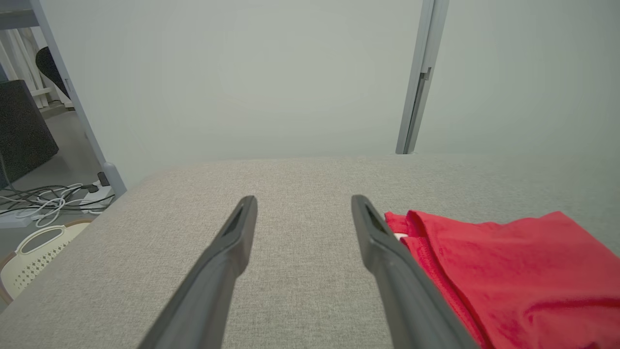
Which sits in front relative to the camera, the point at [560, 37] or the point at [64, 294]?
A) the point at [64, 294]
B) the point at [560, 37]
A)
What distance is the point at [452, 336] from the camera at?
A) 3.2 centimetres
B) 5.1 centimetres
B)
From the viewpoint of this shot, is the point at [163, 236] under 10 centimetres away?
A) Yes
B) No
B)
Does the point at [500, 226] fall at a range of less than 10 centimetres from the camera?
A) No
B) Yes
A)
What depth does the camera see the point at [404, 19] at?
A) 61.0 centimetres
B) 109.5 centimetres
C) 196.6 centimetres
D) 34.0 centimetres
A)
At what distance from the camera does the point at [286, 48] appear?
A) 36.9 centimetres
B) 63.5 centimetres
B)
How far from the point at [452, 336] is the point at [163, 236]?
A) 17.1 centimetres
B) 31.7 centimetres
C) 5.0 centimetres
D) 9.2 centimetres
B)
